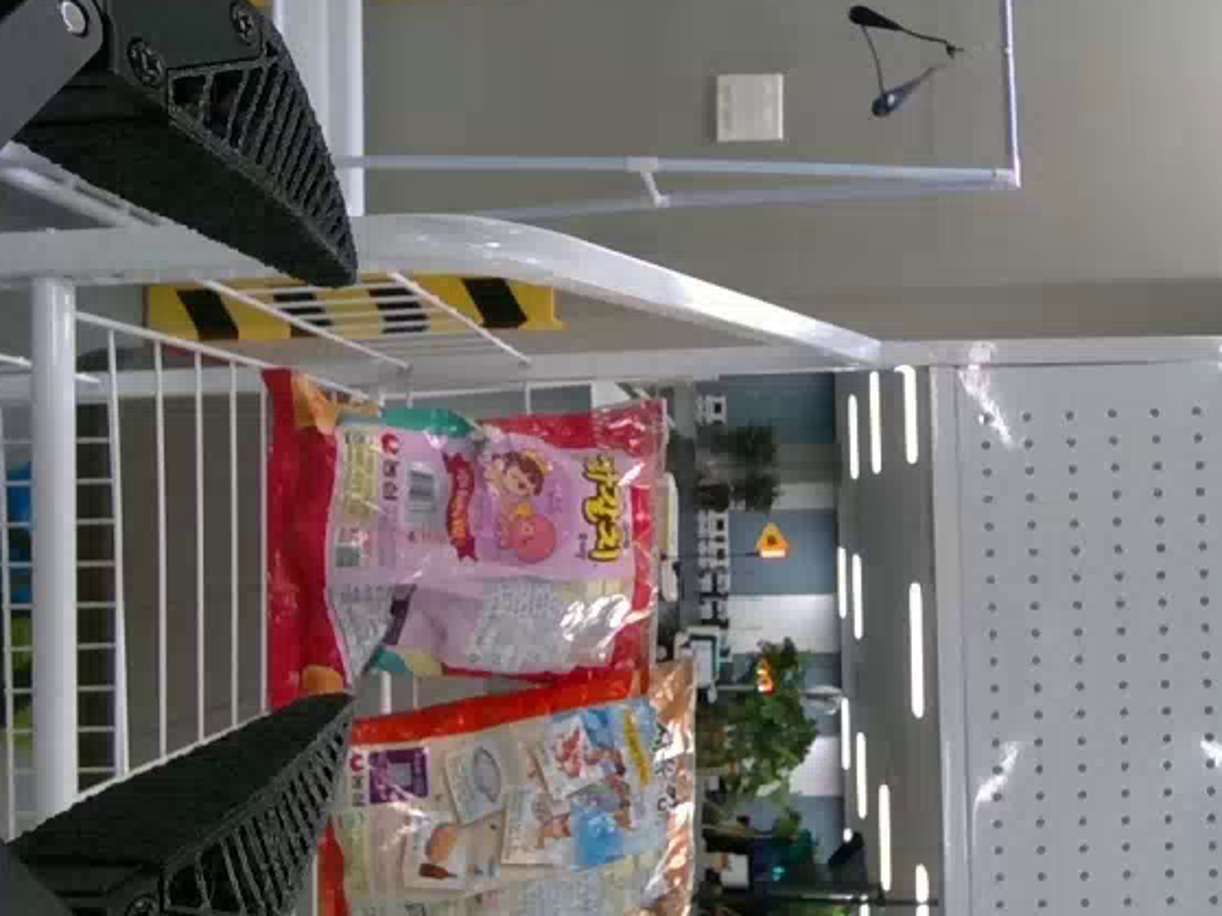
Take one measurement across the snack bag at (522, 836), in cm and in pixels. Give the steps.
Real size ≈ 20.0 cm
Edges: (321, 876), (690, 804)
Apparent size = √((690 − 321)² + (876 − 804)²) = 376 px
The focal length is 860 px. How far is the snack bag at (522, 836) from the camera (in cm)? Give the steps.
Distance = focal length × real size / apparent size = 860 × 20.0 / 376 = 45.7 cm
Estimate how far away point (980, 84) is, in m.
1.518
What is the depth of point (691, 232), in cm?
154.2
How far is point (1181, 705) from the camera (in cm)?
50.3
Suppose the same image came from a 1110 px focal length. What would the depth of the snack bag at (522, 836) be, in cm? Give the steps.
Distance = focal length × real size / apparent size = 1110 × 20.0 / 376 = 59.0 cm
